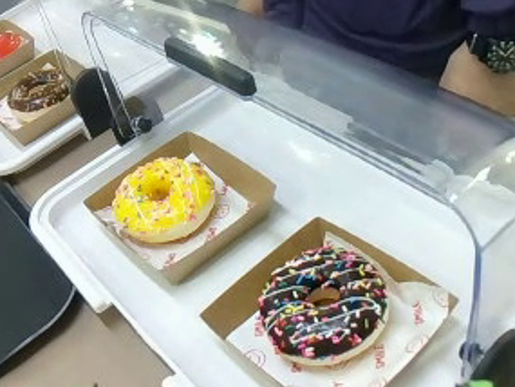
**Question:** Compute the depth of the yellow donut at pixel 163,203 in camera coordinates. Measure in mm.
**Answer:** 565 millimeters

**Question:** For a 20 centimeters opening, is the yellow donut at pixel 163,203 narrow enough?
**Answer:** yes

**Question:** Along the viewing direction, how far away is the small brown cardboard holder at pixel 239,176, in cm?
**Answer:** 58.6 centimeters

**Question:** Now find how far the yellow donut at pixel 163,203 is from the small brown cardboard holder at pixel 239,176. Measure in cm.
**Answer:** 7.3 centimeters

